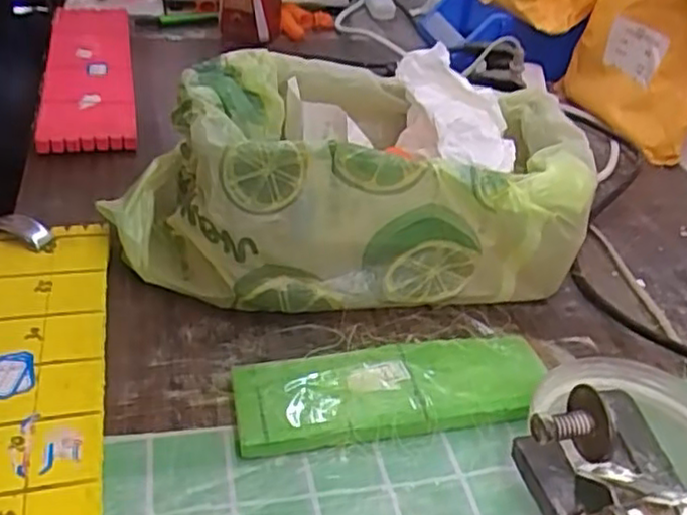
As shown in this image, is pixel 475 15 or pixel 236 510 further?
pixel 475 15

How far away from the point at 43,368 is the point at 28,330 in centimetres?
3.6

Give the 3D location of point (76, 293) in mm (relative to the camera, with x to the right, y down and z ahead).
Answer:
(-162, 22, 422)

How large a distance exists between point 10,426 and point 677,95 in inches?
23.74

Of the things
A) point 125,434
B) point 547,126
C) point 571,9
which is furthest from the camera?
point 571,9

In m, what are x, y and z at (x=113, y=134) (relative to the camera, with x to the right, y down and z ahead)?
(-0.197, -0.105, 0.594)

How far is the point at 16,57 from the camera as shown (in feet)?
2.73

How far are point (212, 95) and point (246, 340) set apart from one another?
15.2cm

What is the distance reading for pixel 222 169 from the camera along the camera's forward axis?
1.250 feet

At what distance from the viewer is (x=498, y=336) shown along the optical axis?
43.2 cm

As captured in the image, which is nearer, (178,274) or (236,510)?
(236,510)

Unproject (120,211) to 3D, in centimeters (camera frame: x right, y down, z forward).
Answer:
(-14.5, -3.0, 45.3)

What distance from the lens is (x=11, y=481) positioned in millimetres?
316

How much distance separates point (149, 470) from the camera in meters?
0.34

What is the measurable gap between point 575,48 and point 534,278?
0.40m

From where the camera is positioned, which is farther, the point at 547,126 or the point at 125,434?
the point at 547,126

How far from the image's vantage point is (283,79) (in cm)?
48.4

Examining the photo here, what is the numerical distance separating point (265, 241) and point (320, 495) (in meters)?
0.15

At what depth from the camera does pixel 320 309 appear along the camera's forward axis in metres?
0.44

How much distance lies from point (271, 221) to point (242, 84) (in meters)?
0.10

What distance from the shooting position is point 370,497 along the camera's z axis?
0.34m

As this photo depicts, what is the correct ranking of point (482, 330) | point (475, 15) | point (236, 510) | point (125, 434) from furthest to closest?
point (475, 15), point (482, 330), point (125, 434), point (236, 510)

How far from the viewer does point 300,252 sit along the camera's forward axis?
417 mm
